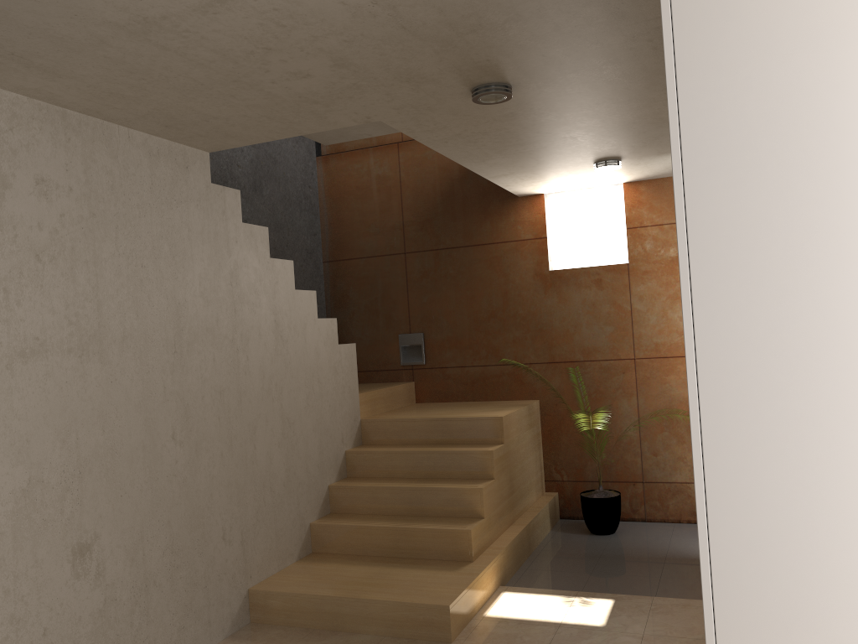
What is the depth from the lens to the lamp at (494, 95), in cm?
317.8
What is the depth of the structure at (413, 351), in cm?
623.4
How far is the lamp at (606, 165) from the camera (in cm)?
480.1
